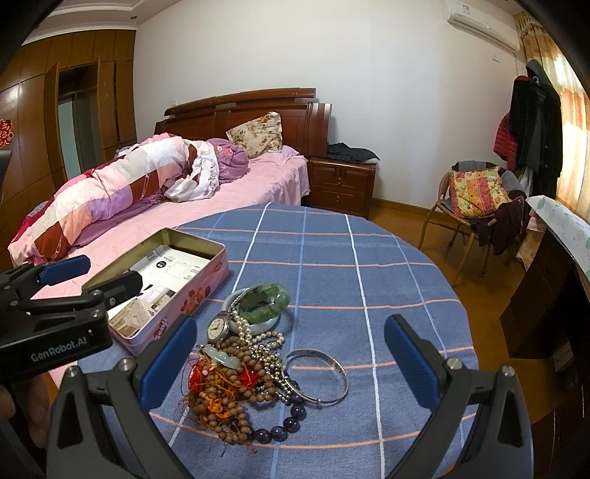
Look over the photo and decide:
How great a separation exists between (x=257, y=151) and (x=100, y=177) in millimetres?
1161

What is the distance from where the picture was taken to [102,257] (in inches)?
24.17

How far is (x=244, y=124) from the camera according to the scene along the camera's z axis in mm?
1684

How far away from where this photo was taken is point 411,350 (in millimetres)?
75

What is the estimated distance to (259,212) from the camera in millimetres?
503

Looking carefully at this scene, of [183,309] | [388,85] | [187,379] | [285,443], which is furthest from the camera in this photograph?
[388,85]

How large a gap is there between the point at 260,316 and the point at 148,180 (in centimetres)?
96.4

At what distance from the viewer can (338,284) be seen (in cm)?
32.6

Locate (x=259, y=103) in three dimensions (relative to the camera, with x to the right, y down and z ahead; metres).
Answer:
(-0.251, -1.344, 1.717)

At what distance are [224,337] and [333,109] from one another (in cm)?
205.4

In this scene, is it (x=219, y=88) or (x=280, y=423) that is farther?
(x=219, y=88)

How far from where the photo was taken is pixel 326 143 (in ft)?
5.476

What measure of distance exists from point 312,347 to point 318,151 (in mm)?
1766

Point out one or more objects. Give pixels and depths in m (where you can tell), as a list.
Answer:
- rolled quilt (111,192): 0.745 m
- pearl strand (258,343)
- round worktop (369,280): 0.329 m
- green bangle (264,300)
- silver bangle (317,376)

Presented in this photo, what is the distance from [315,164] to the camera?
166.8 cm

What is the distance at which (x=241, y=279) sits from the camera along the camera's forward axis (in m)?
0.338

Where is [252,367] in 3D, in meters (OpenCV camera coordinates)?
(-0.033, 0.110, 0.194)

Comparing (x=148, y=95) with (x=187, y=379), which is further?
(x=148, y=95)
